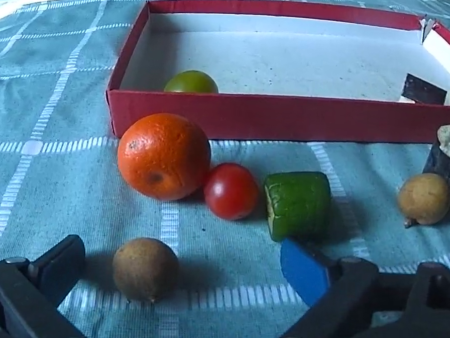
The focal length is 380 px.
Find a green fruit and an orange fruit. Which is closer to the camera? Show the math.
Green fruit: pixel (193, 80), depth: about 22.3 cm
Orange fruit: pixel (164, 152), depth: about 16.8 cm
Depths: 16.8 < 22.3
Closer: orange fruit
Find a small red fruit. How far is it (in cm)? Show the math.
Pixel: (232, 188)
Endpoints: (222, 218), (240, 165)
Size in pixels = sqrt((240 - 222)^2 + (218 - 165)^2) = 56 px
Actual size: about 2.6 cm
Depth = focal length * actual size / size in pixels = 380 * 2.6 / 56 = 17.6 cm
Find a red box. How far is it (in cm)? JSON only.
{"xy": [296, 71], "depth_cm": 29.4}
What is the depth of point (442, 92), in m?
0.212
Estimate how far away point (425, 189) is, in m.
0.156
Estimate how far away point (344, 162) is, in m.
0.209
